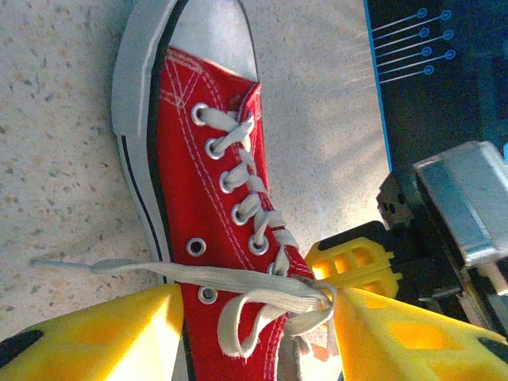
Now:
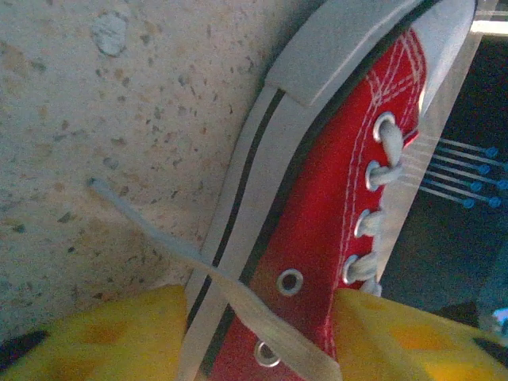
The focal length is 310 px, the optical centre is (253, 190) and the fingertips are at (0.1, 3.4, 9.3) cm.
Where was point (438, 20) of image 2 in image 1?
[187, 26]
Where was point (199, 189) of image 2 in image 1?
[119, 223]
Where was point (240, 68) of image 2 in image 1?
[91, 137]
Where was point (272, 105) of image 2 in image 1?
[124, 147]
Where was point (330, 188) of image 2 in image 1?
[184, 176]
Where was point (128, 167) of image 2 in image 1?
[54, 241]
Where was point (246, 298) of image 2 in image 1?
[176, 267]
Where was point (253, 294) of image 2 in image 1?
[180, 264]
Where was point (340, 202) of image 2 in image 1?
[197, 180]
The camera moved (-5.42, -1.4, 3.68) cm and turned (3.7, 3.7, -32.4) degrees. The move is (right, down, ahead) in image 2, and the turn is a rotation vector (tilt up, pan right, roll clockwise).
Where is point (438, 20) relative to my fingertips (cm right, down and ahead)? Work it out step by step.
Same point in image 1: (187, 26)
Lens distortion: small
With the camera's turn undone = (187, 26) rotated by (-3.7, -3.7, 32.4) degrees = (260, 34)
Disparity in x = 260 − 438 = -178 px
Pixels from centre = 260 − 253 = 7 px
Depth = (focal length × move right − pixels from centre × move ahead) / disparity = (310 × (-5.42) − 7 × 3.68) / (-178) = (-1680.2 − 25.76) / (-178) = -1705.96 / (-178) = 9.6 cm
Right of the camera = (x − centre x) × depth / focal length = (438 − 253) × 9.6 / 310 = 5.7 cm
Down from the camera = (y − centre y) × depth / focal length = (20 − 190) × 9.6 / 310 = -5.3 cm
From the fingertips = (right, down, depth) − fingertips = (5.7, -5.3, 9.6) − (0.1, 3.4, 9.3) = (5.6, -8.7, 0.3) cm
Would closing now pinch that exact spot? no
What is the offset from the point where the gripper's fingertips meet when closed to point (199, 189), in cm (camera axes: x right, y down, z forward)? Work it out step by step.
Same point in image 1: (119, 223)
Lens distortion: small
With the camera's turn undone = (119, 223) rotated by (-3.7, -3.7, 32.4) degrees = (93, 158)
Disparity in x = 93 − 199 = -106 px
Pixels from centre = 93 − 253 = -160 px
Depth = (focal length × move right − pixels from centre × move ahead) / disparity = (310 × (-5.42) − (-160) × 3.68) / (-106) = (-1680.2 − (-588.8)) / (-106) = -1091.4 / (-106) = 10.3 cm
Right of the camera = (x − centre x) × depth / focal length = (199 − 253) × 10.3 / 310 = -1.8 cm
Down from the camera = (y − centre y) × depth / focal length = (189 − 190) × 10.3 / 310 = 0.0 cm
From the fingertips = (right, down, depth) − fingertips = (-1.8, 0.0, 10.3) − (0.1, 3.4, 9.3) = (-1.9, -3.4, 1.0) cm
Would closing now pinch that exact spot? no
